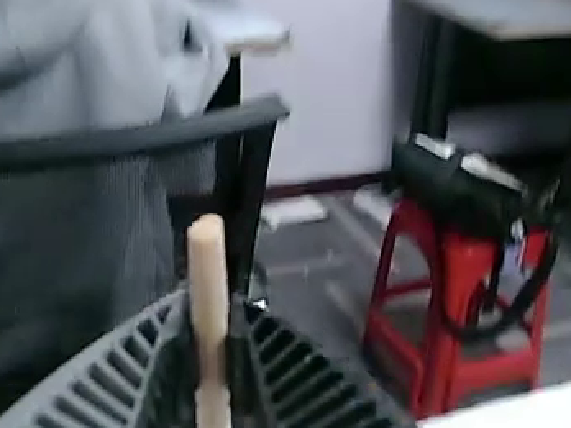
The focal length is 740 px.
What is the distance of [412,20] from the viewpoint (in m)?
2.377

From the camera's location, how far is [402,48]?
7.918ft

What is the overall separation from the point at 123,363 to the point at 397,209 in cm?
160.3

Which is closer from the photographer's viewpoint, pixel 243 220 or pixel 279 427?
pixel 279 427

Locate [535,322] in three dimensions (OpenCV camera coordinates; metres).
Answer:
(0.560, 0.241, 1.715)

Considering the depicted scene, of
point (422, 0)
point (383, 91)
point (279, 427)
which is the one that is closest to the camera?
point (279, 427)

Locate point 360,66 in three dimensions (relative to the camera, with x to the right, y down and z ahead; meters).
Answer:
(0.241, -0.478, 2.389)

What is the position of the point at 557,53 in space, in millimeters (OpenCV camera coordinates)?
(872, -519, 2417)

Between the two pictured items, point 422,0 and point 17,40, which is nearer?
point 17,40

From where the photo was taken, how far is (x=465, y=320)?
1.597 metres

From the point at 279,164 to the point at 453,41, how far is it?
671 millimetres

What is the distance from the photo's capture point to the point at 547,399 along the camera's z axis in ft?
2.097

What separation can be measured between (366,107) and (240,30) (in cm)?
84.4

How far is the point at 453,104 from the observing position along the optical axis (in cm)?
236.9

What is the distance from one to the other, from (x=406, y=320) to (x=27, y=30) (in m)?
1.389

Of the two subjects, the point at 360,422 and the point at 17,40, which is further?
the point at 17,40

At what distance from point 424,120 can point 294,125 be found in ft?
1.364

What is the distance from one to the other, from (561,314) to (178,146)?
5.538 ft

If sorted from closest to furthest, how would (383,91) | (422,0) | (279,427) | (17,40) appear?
1. (279,427)
2. (17,40)
3. (422,0)
4. (383,91)

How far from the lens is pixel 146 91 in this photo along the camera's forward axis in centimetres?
78.9

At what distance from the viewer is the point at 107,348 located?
11.2 centimetres

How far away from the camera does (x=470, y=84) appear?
92.70 inches

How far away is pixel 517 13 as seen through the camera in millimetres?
1979
